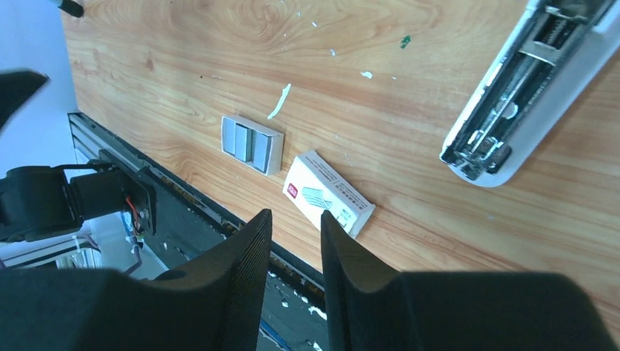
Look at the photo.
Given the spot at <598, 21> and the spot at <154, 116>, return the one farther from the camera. the spot at <154, 116>
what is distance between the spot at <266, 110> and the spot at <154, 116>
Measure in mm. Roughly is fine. about 201 mm
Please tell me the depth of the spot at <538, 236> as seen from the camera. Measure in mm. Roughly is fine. about 130 mm
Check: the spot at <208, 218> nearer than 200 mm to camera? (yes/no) no
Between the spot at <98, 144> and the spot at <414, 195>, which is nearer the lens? the spot at <414, 195>
